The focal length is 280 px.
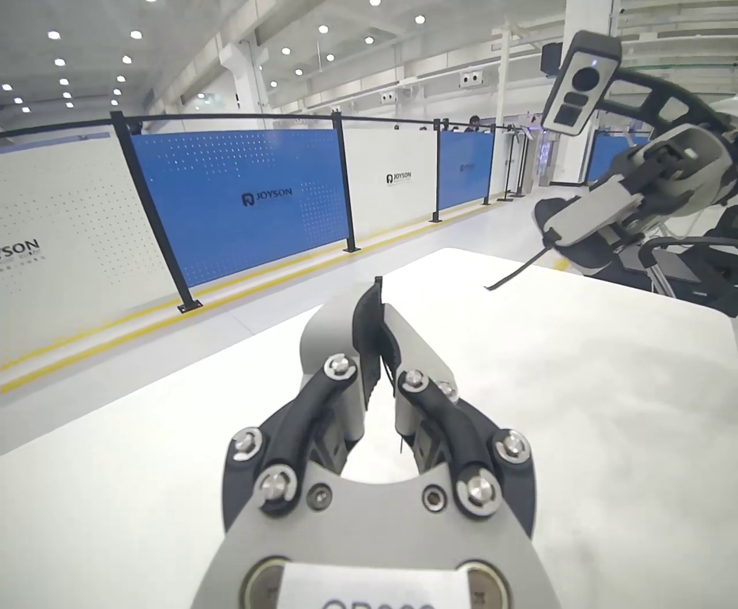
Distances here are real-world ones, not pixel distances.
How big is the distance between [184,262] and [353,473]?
81.14 inches

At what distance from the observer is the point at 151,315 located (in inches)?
70.34

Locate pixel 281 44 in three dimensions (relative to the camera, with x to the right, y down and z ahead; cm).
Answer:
(-156.8, -440.2, 440.1)

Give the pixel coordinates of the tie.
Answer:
[516, 270]

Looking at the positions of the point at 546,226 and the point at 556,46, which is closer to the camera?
the point at 546,226

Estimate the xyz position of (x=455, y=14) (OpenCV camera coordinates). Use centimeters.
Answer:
(123.9, -447.6, 391.4)

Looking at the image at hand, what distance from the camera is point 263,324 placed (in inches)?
65.18

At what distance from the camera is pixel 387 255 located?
8.435ft

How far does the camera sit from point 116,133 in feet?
4.505

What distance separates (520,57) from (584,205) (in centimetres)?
566.5

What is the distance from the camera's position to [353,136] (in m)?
2.456

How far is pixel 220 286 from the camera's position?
2053 millimetres

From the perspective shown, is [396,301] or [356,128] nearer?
[396,301]

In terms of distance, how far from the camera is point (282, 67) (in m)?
4.949

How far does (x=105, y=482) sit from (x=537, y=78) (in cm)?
586.2

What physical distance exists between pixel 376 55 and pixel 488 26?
190.9 cm

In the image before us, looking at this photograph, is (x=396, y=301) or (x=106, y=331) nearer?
(x=396, y=301)

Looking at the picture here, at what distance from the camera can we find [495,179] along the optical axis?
403.2cm
